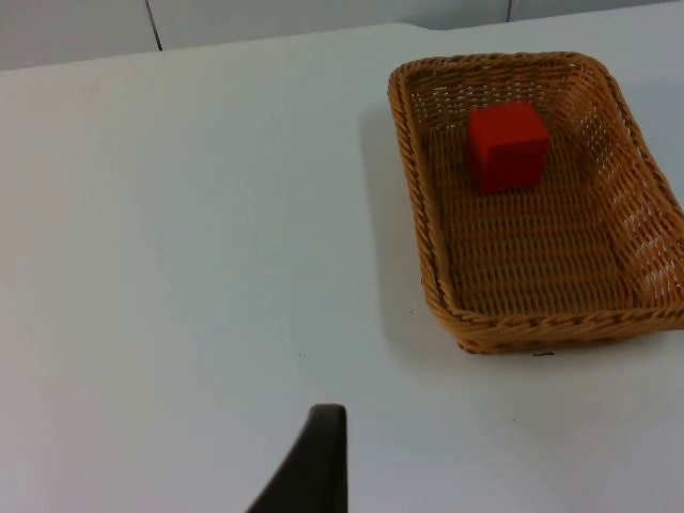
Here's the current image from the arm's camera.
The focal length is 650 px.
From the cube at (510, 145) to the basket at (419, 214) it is 10.0 centimeters.
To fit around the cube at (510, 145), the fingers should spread 6.4 centimeters.
